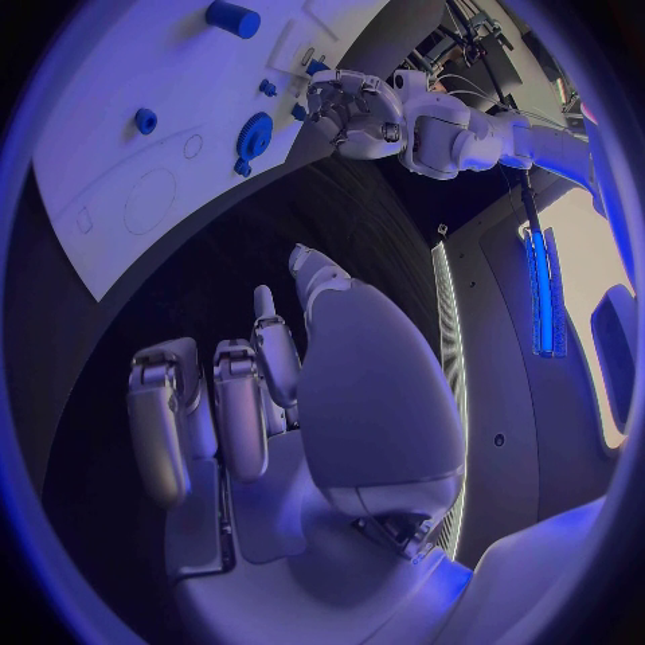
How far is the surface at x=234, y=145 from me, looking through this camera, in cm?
~18.0 cm
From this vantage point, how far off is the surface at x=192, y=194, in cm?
~17.7 cm
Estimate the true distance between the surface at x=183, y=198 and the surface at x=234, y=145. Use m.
~0.085 m
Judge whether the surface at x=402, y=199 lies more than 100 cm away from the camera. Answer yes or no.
Yes
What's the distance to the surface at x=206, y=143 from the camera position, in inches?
~5.4 in
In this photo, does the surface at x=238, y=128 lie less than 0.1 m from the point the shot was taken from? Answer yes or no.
No
